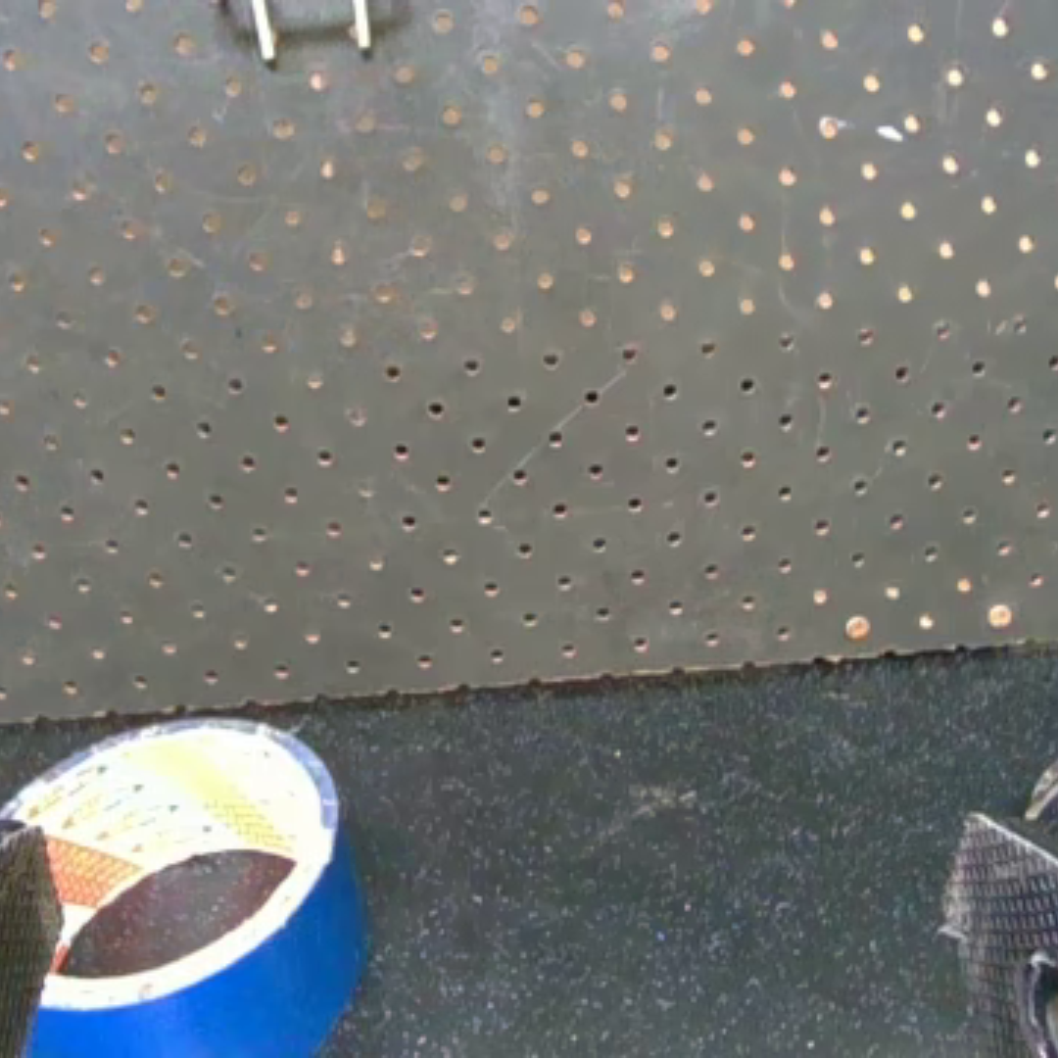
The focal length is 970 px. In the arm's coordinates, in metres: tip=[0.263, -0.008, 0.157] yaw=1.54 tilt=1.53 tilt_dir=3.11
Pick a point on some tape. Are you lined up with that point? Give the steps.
Tape: at (171, 880)
Spot straight below the gripper: below the image
Offset right in the image ≈ -0.113 m
Offset up in the image ≈ 0.125 m
Image right, in the arm's axes = (cos(yaw), sin(yaw)) = (cos(1.54), sin(1.54)) = (0.031, 1.000)
Image up, in the arm's axes = (-sin(yaw), cos(yaw)) = (-1.000, 0.031)
Move = offset right * image right + offset up * image up = -0.113 * (0.031, 1.000) + 0.125 * (-1.000, 0.031) = (-0.129, -0.109) m
Goal = tip + move = (0.263, -0.008) + (-0.129, -0.109) = (0.134, -0.117) m
Length of the move = sqrt((-0.129)^2 + (-0.109)^2) = 0.169 m
Lined up (within 0.02 m)? 0.169 >= 0.02, so no
